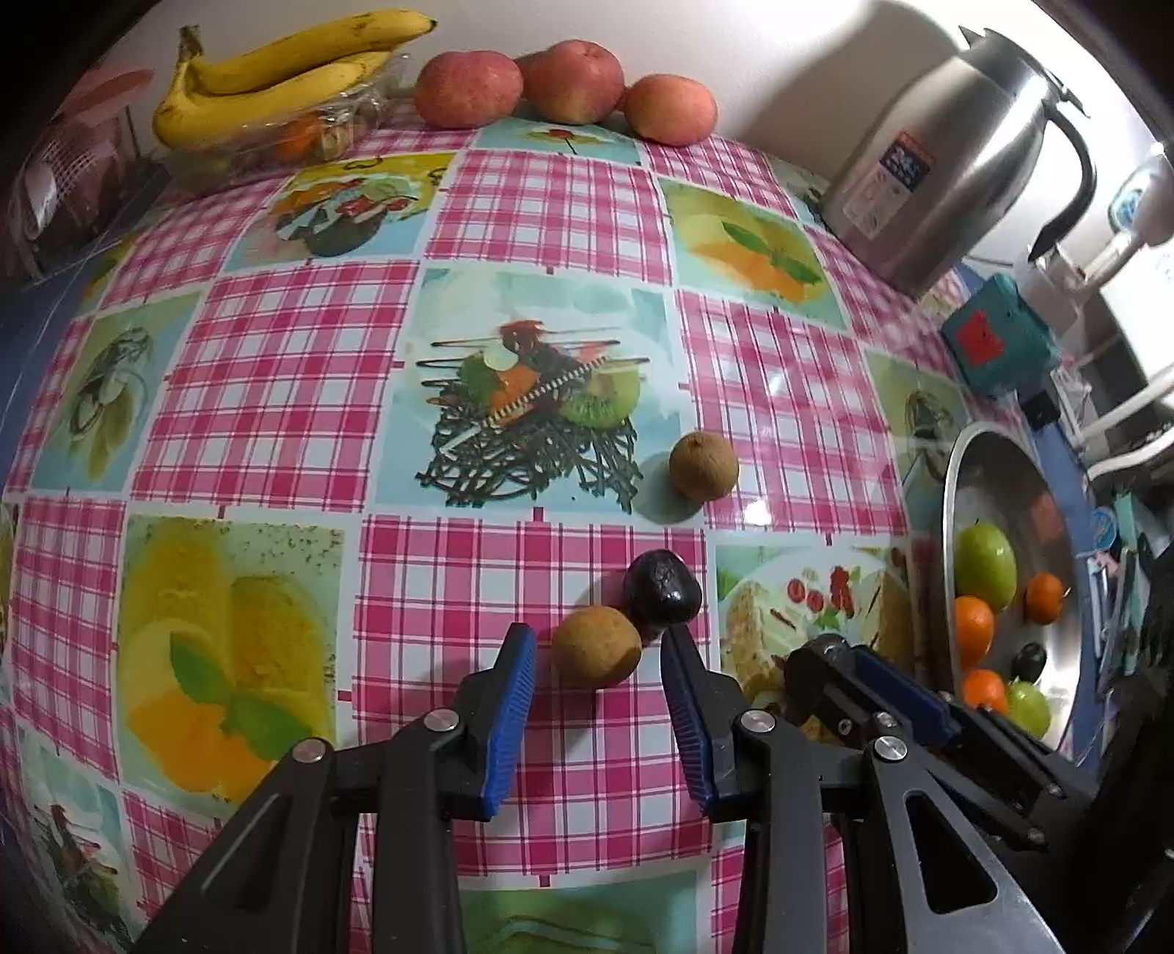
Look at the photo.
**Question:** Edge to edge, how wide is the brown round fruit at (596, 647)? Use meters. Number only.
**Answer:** 0.025

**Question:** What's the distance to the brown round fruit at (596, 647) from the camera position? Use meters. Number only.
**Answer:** 0.119

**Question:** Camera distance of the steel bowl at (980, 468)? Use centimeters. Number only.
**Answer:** 20.8

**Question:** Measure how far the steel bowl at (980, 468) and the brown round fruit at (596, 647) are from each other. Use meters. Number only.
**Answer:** 0.269

